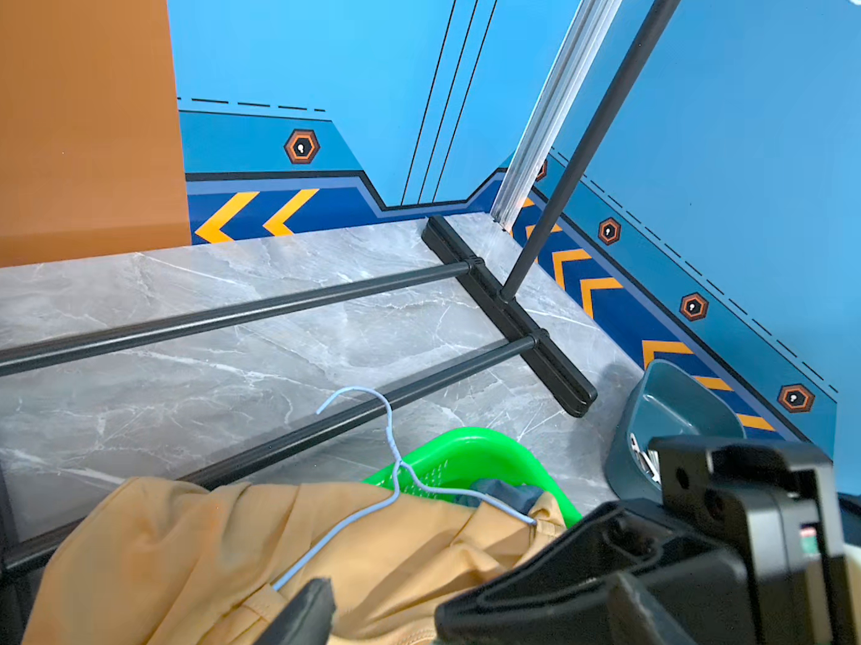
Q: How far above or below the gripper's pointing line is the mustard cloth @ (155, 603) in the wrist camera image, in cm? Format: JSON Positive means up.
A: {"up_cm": -9.8}
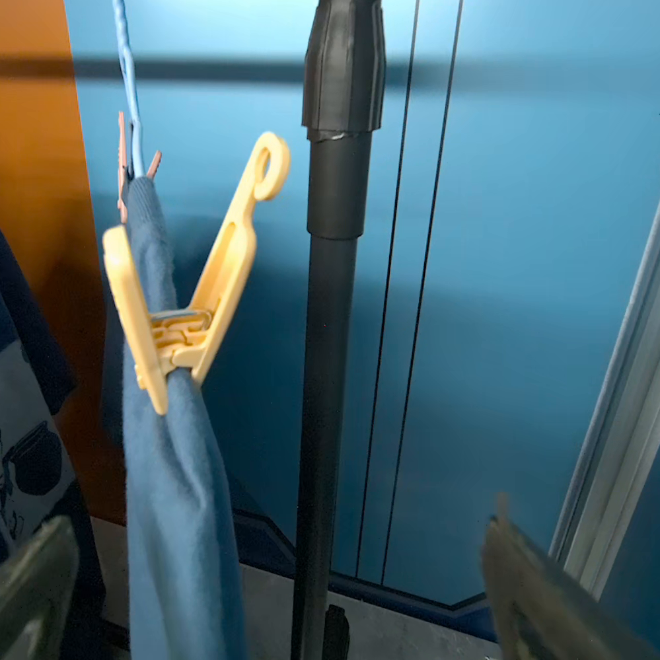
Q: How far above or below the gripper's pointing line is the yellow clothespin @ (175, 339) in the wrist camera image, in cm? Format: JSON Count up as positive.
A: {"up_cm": 2.7}
